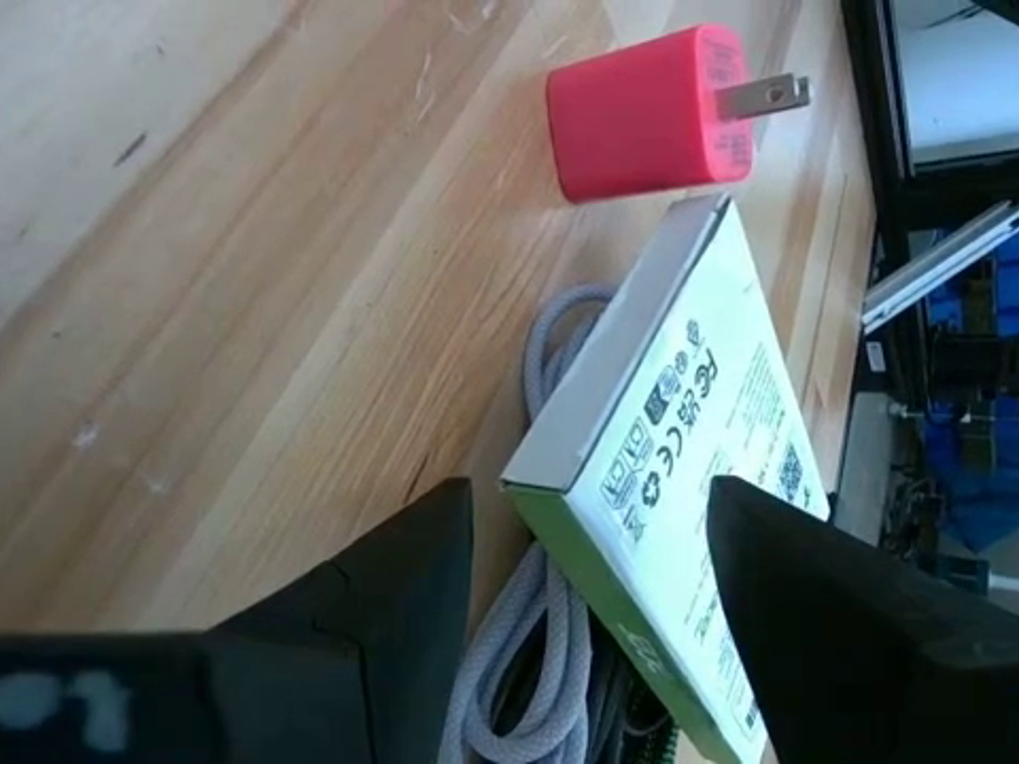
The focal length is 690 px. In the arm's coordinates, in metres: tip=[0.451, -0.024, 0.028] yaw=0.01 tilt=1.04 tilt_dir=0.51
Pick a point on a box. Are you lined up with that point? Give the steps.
Box: at (669, 412)
Spot straight below the gripper: (585, 508)
Offset right in the picture ≈ 0.025 m
Offset up in the picture ≈ 0.016 m
Picture right, in the arm's axes = (cos(yaw), sin(yaw)) = (cos(0.01), sin(0.01)) = (1.000, 0.010)
Picture up, in the arm's axes = (-sin(yaw), cos(yaw)) = (-0.010, 1.000)
Move = offset right × picture right + offset up × picture up = 0.025 × (1.000, 0.010) + 0.016 × (-0.010, 1.000) = (0.025, 0.016) m
New position = tip + move = (0.451, -0.024) + (0.025, 0.016) = (0.476, -0.008) m
Length of the move = √(0.025² + 0.016²) = 0.030 m
Lined up (within 0.02 m)? 0.030 ≥ 0.02, so no
